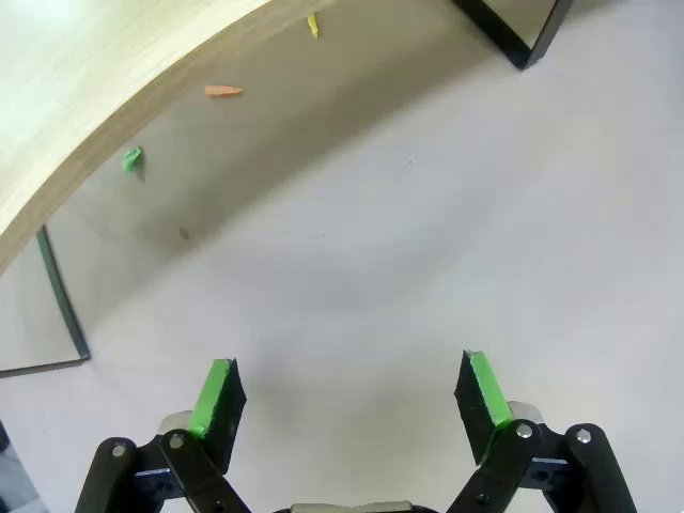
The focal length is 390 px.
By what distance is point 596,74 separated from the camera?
227mm

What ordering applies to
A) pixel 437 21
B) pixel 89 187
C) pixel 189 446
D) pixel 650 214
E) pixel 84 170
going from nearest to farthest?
pixel 189 446, pixel 84 170, pixel 650 214, pixel 437 21, pixel 89 187

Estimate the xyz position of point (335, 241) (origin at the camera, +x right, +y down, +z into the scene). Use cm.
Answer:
(-0.4, -1.3, 24.4)

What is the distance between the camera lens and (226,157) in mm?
259

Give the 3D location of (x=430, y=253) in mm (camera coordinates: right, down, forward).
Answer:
(55, -5, 235)

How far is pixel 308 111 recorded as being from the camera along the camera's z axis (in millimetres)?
253

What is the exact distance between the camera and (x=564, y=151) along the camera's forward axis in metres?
0.228

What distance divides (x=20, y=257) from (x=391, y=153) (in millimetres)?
356

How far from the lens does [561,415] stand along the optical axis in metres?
0.214

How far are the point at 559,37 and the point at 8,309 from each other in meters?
0.560

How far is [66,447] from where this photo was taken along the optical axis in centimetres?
26.3

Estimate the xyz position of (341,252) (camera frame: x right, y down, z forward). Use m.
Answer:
(0.000, -0.006, 0.243)

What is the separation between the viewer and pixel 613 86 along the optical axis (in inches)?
8.85

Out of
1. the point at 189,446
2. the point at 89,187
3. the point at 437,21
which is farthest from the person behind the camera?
the point at 89,187

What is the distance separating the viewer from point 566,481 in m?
0.082

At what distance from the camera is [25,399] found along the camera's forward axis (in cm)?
27.5

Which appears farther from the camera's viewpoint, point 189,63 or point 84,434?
point 84,434

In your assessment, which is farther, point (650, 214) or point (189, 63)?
point (650, 214)

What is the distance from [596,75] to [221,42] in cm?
27.6

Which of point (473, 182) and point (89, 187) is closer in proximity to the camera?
point (473, 182)

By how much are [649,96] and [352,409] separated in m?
0.332

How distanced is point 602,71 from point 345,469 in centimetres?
34.9

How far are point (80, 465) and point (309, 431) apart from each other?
230 millimetres
